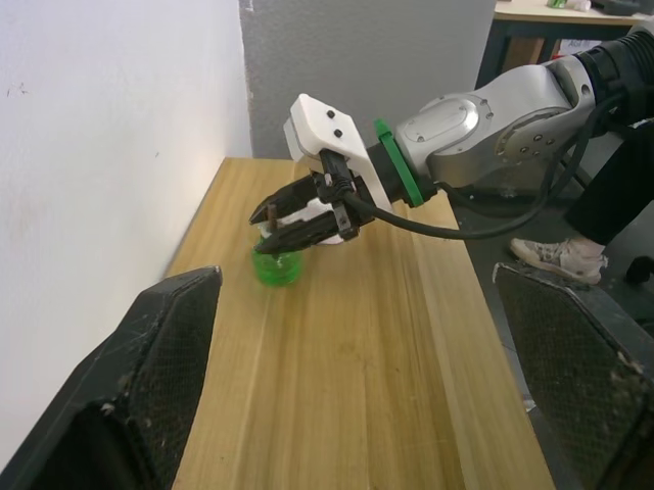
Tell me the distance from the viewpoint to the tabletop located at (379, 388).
~28.0 cm

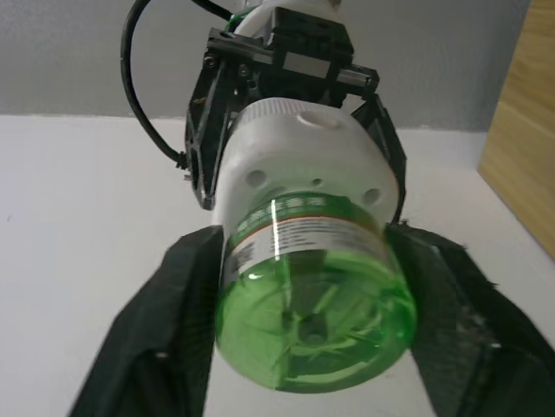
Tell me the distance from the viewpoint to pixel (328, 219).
~8.2 cm

